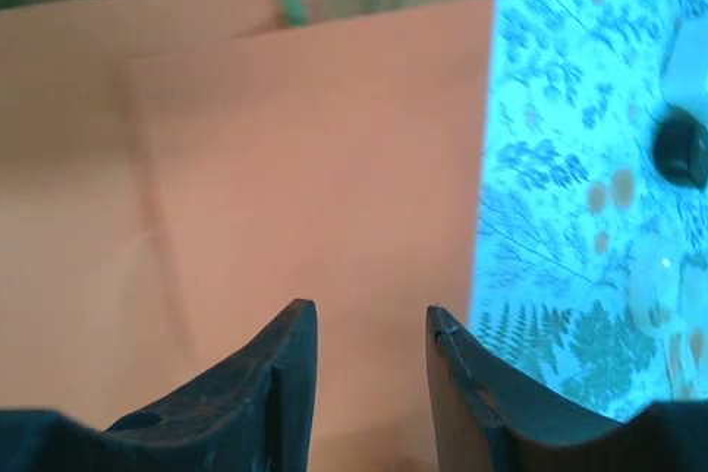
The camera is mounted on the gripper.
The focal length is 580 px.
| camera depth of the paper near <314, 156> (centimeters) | 25 |
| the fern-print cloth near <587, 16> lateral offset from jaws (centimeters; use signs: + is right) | 17 |
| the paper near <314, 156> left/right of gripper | left |
